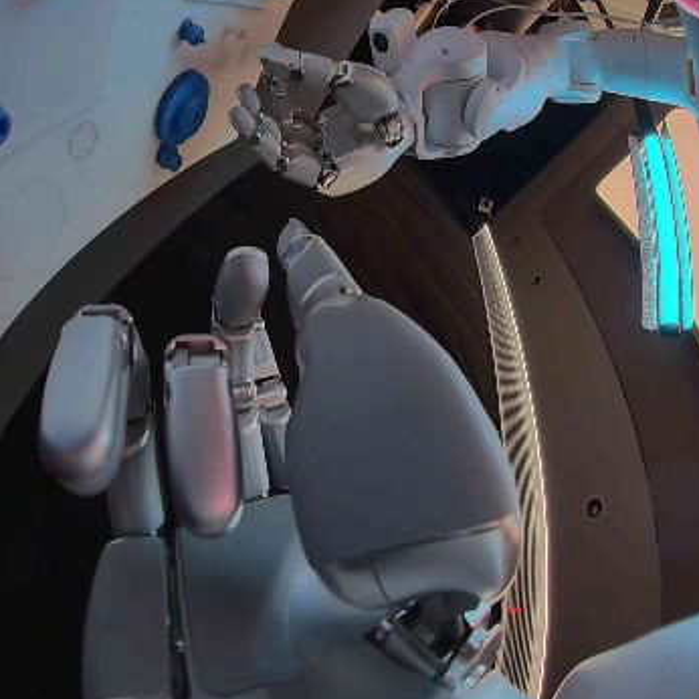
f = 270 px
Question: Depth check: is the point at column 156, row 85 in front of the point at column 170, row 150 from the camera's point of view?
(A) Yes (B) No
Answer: A

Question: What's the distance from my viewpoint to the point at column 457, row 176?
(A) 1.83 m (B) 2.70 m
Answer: B

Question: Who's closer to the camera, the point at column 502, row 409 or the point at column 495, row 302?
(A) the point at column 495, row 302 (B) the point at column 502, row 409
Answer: B

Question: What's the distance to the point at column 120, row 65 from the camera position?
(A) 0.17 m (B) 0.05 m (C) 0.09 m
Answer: C

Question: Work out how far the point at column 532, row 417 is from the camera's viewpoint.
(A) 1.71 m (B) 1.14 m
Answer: A

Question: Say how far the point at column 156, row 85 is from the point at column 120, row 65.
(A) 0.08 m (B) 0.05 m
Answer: B

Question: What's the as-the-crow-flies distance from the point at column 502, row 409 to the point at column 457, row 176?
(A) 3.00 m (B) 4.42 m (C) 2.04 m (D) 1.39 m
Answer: C

